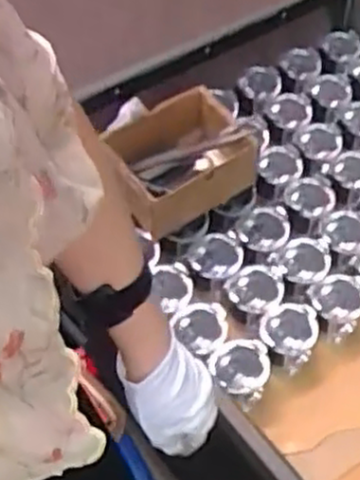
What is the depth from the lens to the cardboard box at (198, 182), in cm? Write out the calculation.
Edges: (133, 208), (258, 143)
Actual size parallel to the image plane ≈ 21.9 cm
Size in pixels = √((258 − 133)² + (208 − 143)²) = 141 px
Focal length ≈ 740 px
Distance from the camera = focal length × actual size ÷ size in pixels = 740 × 21.9 ÷ 141 = 114.9 cm
